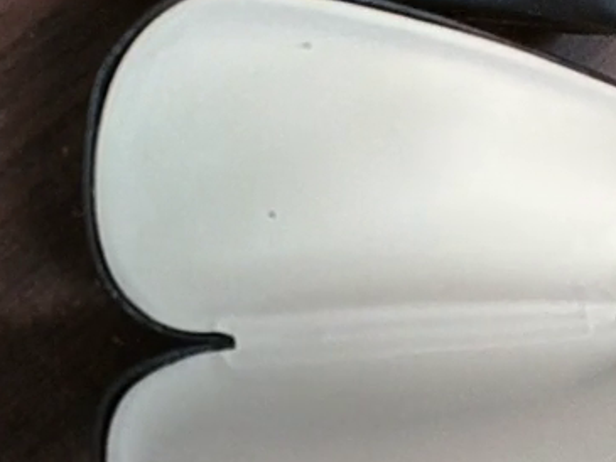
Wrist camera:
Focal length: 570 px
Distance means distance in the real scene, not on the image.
Tell me the distance between the spot at <444, 267> and the spot at <0, 78>. A rough figure will do. Use a full sentence. The distance separating the spot at <444, 267> and the spot at <0, 78> is roughly 4 inches.
What depth would a depth sensor at the camera report for the spot at <341, 358>? A rough figure will do. Use a full sentence. From where the picture was taken, the spot at <341, 358> is about 4 inches away.
Now determine: the spot at <530, 44> or the spot at <220, 265>, which is farther from the camera? Use a full sentence. In terms of distance to the camera, between the spot at <530, 44> and the spot at <220, 265> the larger belongs to the spot at <530, 44>.
Please compare the spot at <149, 370> and the spot at <444, 267> and say which is nearer to the camera. Use a full sentence. In the comparison between the spot at <149, 370> and the spot at <444, 267>, the closer to the camera is the spot at <149, 370>.
From where this photo was taken, how far away is the spot at <0, 78>? A rough figure will do. Use a full sentence. The z-distance from the camera to the spot at <0, 78> is 4 inches.
